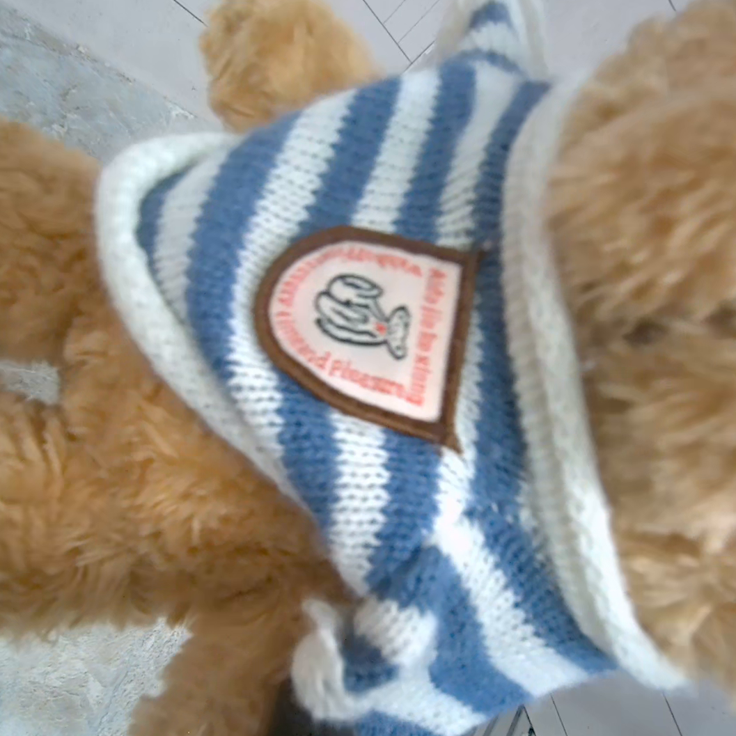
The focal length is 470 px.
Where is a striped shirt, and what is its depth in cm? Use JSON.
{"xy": [387, 509], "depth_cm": 7.1}
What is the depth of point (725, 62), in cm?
6.1
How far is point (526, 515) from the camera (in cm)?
7.2
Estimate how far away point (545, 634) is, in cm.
7.6
